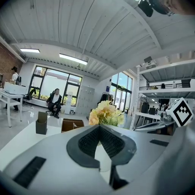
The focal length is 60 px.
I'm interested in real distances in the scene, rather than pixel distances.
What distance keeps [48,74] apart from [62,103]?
2.158 meters

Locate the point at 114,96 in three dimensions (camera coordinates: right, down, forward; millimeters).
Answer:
(1538, -85, 5073)

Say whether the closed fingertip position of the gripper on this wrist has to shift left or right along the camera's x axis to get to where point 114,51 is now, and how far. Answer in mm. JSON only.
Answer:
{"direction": "right", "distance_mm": 597}

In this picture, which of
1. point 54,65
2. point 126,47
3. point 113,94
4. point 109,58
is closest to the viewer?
point 126,47

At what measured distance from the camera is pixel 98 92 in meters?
4.217

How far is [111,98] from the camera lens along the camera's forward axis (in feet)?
13.707

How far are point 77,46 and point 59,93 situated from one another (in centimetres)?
294.3

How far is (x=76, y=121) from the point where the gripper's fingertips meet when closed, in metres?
0.468

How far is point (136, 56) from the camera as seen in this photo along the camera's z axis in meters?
1.504

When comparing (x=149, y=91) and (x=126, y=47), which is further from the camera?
(x=126, y=47)

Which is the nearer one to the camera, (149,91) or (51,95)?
(149,91)

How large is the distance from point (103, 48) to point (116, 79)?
3.924 metres

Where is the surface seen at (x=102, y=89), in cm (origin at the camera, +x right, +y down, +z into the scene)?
(39.8, -63.6, 438.4)

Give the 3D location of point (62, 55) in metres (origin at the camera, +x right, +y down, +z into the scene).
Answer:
(-1.336, -1.583, 1.645)

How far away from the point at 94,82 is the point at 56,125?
11.409 ft

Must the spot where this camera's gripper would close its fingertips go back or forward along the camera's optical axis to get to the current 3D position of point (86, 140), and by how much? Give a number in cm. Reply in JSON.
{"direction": "back", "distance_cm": 3.2}

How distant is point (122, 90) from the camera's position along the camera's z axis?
547.1cm

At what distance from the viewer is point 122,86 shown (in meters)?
5.463

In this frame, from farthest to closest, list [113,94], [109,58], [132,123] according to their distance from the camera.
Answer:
[113,94], [109,58], [132,123]

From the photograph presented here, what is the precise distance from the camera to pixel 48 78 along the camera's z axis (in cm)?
300.8

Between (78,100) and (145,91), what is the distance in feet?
10.110

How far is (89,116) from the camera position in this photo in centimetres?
347.5

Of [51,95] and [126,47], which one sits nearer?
[126,47]

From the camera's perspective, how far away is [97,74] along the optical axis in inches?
148.72

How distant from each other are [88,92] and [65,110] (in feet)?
5.517

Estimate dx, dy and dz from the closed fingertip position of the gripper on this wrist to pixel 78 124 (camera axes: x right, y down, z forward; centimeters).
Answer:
(-18.9, 20.3, 38.2)

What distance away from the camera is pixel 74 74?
370.8 cm
